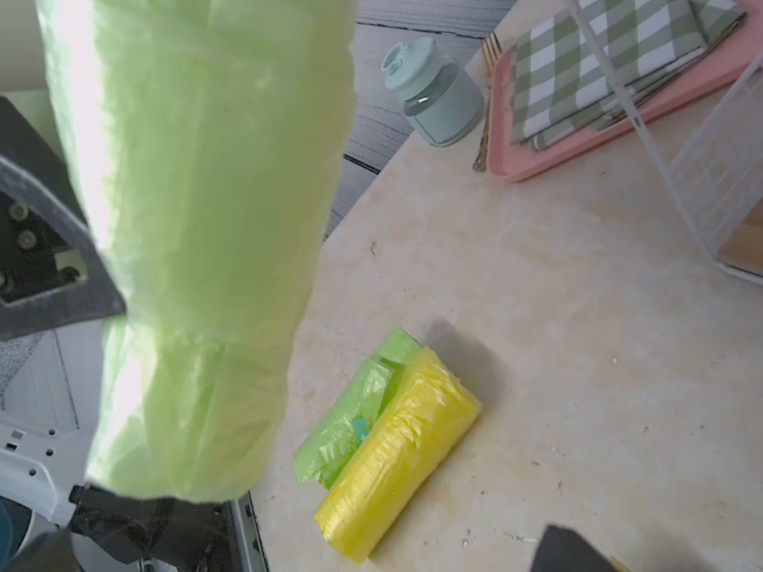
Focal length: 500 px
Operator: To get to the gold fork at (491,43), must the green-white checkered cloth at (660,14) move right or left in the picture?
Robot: Left
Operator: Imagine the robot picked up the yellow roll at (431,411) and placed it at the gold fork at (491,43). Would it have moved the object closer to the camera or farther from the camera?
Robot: Farther
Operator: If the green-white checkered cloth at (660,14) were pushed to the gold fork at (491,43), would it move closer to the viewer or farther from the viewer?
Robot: Farther
